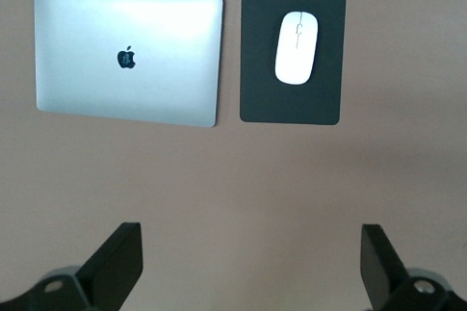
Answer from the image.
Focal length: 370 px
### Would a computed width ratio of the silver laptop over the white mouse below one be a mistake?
yes

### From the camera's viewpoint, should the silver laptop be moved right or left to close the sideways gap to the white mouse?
right

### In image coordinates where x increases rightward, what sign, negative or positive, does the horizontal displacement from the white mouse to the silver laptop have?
negative

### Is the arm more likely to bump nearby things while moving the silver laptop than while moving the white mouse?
yes

